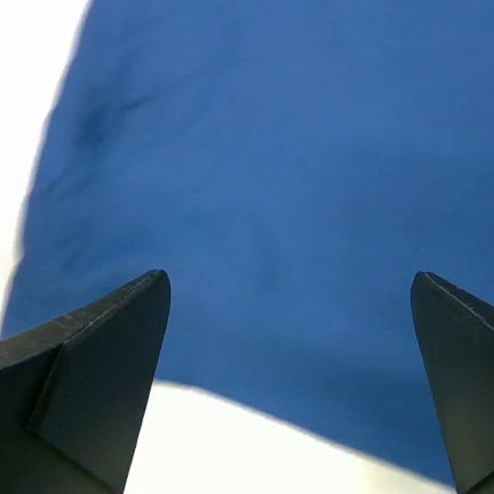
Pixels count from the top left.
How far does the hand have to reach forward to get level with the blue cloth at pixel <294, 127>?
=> 16.1 cm along the approach axis.
